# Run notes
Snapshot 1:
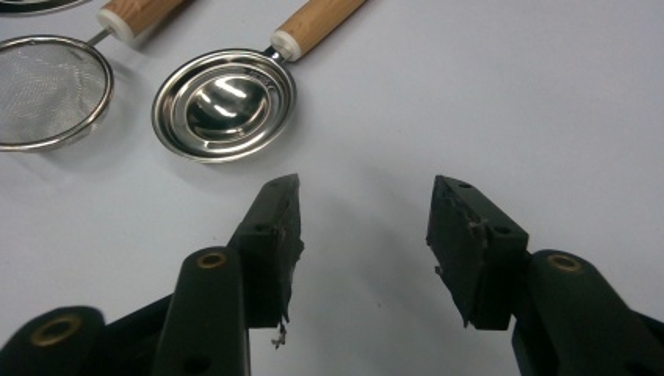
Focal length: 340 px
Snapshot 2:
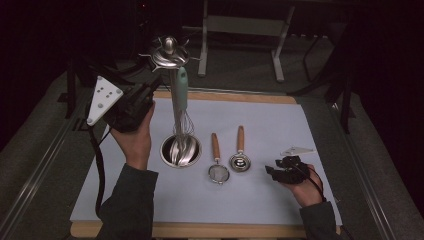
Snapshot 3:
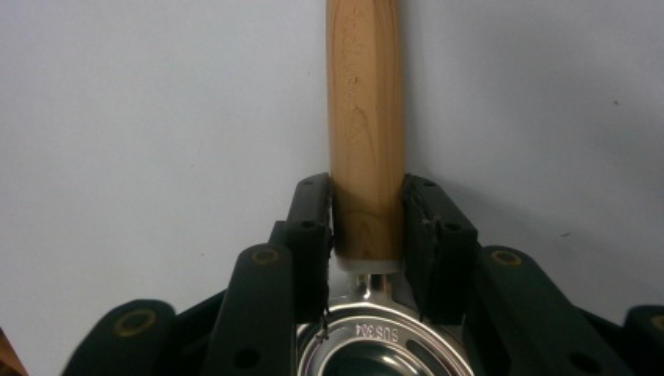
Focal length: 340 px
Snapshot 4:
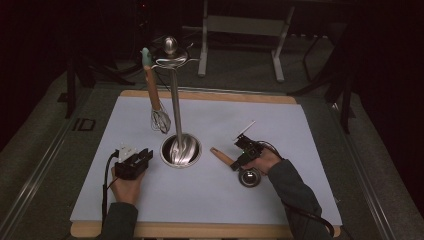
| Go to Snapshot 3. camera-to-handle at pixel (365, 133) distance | 3.5 inches |
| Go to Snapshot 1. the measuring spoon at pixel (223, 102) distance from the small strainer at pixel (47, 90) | 4.1 inches |
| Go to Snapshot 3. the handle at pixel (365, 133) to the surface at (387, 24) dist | 1.1 inches |
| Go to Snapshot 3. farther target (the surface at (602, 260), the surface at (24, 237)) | The surface at (24, 237) |
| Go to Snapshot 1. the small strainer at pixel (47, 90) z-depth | 7.5 inches |
